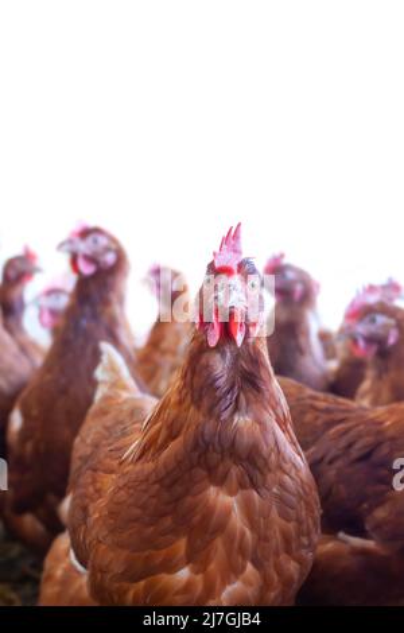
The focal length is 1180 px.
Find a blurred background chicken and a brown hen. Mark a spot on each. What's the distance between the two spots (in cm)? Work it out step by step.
Blurred background chicken: at (296, 326), depth ≈ 147.3 cm
Brown hen: at (210, 476), depth ≈ 88.7 cm
Difference in the image plane ≈ 15.6 cm
Depth difference = 147.3 - 88.7 = 58.6 cm
Straight-line distance = √(difference in the image plane² + depth difference²) = √(15.6² + 58.6²) = 60.6 cm
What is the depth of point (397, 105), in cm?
98.3
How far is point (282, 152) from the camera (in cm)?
99.7
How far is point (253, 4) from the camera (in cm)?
97.9
